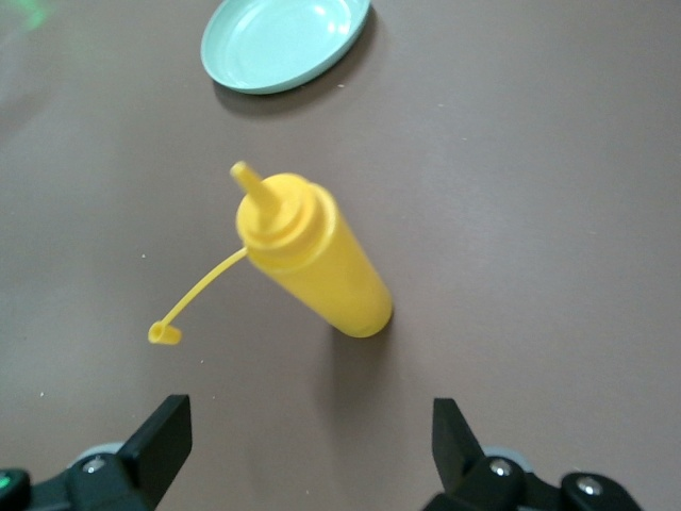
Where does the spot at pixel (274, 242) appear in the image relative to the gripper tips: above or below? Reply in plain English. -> The spot at pixel (274, 242) appears above the gripper tips in the image.
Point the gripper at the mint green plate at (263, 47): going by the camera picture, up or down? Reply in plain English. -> Up, in the camera frame.
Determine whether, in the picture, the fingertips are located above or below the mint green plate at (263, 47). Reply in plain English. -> In the picture, the fingertips are below the mint green plate at (263, 47).
